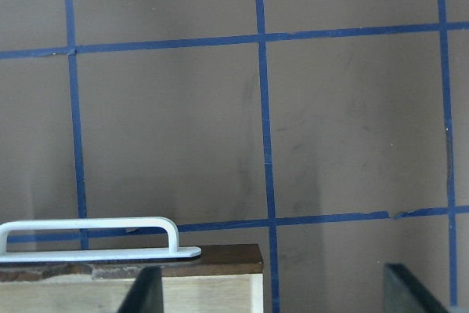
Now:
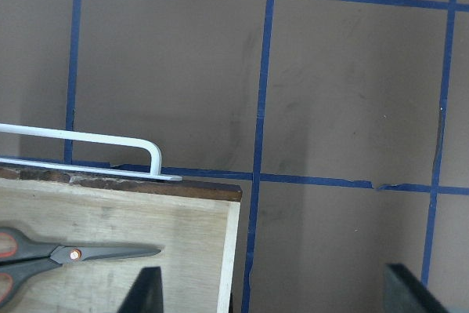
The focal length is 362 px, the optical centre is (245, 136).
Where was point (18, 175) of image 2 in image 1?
[40, 275]
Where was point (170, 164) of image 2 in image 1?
[185, 221]
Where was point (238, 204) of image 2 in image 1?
[260, 273]
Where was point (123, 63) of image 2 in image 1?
[126, 129]
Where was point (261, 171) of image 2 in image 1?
[276, 216]
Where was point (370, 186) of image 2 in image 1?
[387, 216]
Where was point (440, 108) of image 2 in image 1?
[445, 129]
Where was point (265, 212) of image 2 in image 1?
[286, 256]
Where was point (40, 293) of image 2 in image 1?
out of view
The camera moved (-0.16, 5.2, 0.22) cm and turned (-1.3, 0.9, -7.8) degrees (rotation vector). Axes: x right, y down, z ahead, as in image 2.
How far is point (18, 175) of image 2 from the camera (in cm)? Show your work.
Match in image 1: (40, 275)
Lens distortion: small
With the camera's turn undone = (40, 275) rotated by (1.3, -0.9, 7.8) degrees = (18, 238)
Disparity in y = 238 - 175 = 63 px
Pixels from centre = 238 - 136 = 102 px
Depth = (focal length * move down - pixels from centre * move ahead) / disparity = (362 * 5.2 - 102 * 0.22) / 63 = (1882.4 - 22.44) / 63 = 1859.96 / 63 = 29.5 cm
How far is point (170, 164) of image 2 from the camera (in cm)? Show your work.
Match in image 1: (185, 221)
Lens distortion: small
With the camera's turn undone = (185, 221) rotated by (1.3, -0.9, 7.8) degrees = (169, 203)
Disparity in y = 203 - 164 = 39 px
Pixels from centre = 203 - 136 = 67 px
Depth = (focal length * move down - pixels from centre * move ahead) / disparity = (362 * 5.2 - 67 * 0.22) / 39 = (1882.4 - 14.74) / 39 = 1867.66 / 39 = 47.9 cm
